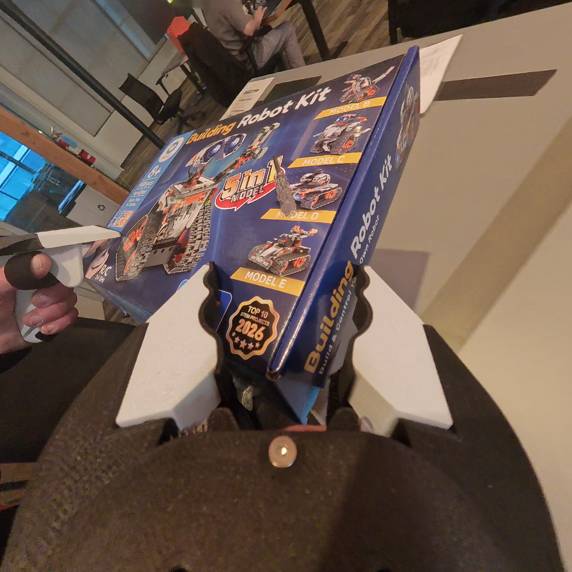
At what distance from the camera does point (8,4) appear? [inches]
About 21.8 inches.

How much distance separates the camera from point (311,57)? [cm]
It's 269.1 centimeters away.

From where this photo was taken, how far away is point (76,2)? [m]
Close to 4.837 meters.

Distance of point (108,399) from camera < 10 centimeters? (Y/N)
Y.

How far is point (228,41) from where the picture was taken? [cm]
That's 200.4 centimeters.

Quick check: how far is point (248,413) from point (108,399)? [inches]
3.6 inches

